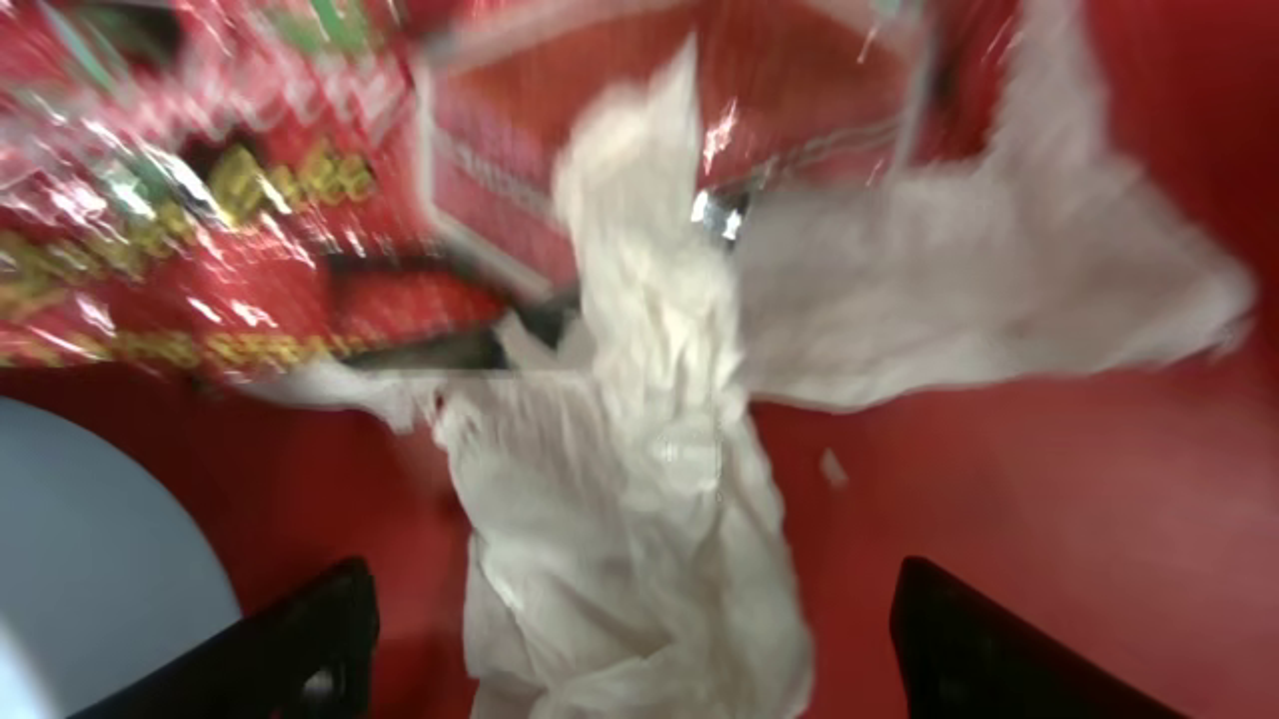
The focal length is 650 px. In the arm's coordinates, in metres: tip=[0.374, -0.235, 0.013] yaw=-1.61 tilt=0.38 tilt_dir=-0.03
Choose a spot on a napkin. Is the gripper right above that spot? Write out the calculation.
Napkin: at (630, 540)
Where the gripper would land: (634, 576)
Gap right in the picture ~ 0.000 m
Gap up in the picture ~ 0.005 m
Picture right, in the arm's axes = (cos(yaw), sin(yaw)) = (cos(-1.61), sin(-1.61)) = (-0.039, -0.999)
Picture up, in the arm's axes = (-sin(yaw), cos(yaw)) = (0.999, -0.039)
Move = gap right * picture right + gap up * picture up = 0.000 * (-0.039, -0.999) + 0.005 * (0.999, -0.039) = (0.005, 0.000) m
Target = tip + move = (0.374, -0.235) + (0.005, 0.000) = (0.379, -0.235) m
Distance to move = sqrt(0.005**2 + 0.000**2) = 0.005 m
Lined up (within 0.02 m)? 0.005 < 0.02, so yes
